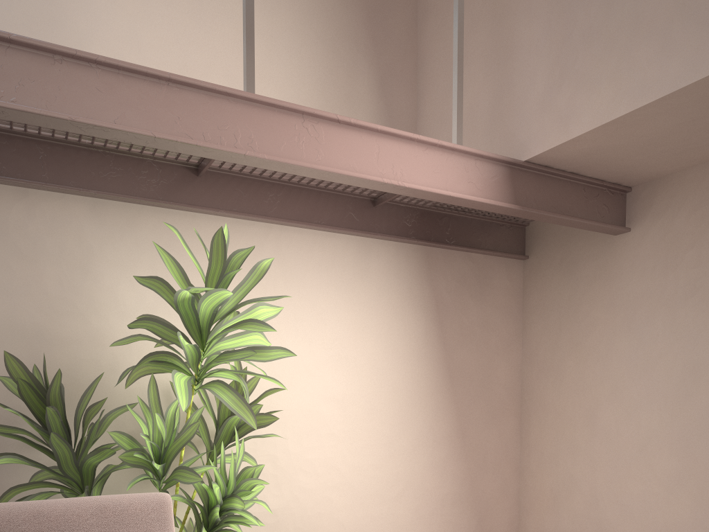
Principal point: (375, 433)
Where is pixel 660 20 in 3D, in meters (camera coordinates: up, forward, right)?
(1.38, 2.09, 0.95)

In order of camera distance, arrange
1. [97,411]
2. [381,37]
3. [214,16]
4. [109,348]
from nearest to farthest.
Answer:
[97,411], [109,348], [214,16], [381,37]

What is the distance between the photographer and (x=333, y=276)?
3.06 meters

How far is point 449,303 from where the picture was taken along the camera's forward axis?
341 cm

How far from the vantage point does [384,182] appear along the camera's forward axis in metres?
2.34

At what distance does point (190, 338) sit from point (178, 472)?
0.90 m

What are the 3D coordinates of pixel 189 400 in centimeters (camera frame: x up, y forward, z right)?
(11, 196, -58)

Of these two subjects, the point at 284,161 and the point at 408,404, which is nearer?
the point at 284,161

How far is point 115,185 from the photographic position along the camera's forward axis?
2543mm

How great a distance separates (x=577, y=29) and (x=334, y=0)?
1329 mm

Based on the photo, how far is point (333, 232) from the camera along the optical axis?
3040 millimetres

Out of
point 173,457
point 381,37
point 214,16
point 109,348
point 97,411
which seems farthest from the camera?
point 381,37

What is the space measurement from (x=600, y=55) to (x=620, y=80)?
15 cm

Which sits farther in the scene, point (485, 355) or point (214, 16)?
point (485, 355)

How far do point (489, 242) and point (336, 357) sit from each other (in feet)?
3.78

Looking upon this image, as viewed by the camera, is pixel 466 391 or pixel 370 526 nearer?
pixel 370 526

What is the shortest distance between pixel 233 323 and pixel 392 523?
1.49m

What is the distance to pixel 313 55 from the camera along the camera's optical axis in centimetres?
305

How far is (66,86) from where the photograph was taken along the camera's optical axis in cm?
183

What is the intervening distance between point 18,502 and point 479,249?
103 inches

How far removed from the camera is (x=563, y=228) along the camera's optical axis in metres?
3.38

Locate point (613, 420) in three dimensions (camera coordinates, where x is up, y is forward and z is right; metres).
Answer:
(0.06, 3.13, 1.19)

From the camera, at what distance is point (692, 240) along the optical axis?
2739mm
